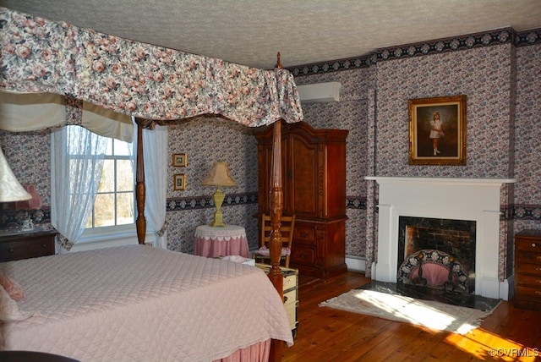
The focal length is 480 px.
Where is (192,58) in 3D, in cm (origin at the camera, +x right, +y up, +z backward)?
(-54, 84, -330)

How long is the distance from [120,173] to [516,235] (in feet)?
15.2

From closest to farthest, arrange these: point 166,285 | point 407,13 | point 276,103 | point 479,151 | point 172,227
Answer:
1. point 166,285
2. point 276,103
3. point 407,13
4. point 479,151
5. point 172,227

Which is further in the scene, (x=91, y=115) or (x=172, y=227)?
(x=172, y=227)

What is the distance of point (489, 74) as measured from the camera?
18.0 ft

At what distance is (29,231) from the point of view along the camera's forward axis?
4.79 m

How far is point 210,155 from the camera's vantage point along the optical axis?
715 cm

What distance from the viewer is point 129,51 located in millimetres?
2969

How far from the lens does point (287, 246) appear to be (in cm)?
643

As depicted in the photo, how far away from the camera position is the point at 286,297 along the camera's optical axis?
406cm

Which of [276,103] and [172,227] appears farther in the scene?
[172,227]

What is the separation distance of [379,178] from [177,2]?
11.0 feet

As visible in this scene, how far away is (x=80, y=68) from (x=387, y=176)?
14.5 ft

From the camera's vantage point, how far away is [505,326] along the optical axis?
459 cm

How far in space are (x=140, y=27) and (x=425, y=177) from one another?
3.72 m

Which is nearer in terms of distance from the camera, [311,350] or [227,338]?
[227,338]

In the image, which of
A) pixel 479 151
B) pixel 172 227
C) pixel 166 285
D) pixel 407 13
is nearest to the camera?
pixel 166 285

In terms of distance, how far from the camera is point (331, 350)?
157 inches

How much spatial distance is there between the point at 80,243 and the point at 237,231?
1874 millimetres

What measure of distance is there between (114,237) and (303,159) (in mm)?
2669

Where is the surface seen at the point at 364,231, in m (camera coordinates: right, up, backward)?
(1.32, -0.70, -6.75)

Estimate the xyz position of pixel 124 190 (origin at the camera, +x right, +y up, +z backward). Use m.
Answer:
(-1.84, -0.12, -6.09)

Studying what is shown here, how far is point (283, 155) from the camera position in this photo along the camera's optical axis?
6859 mm
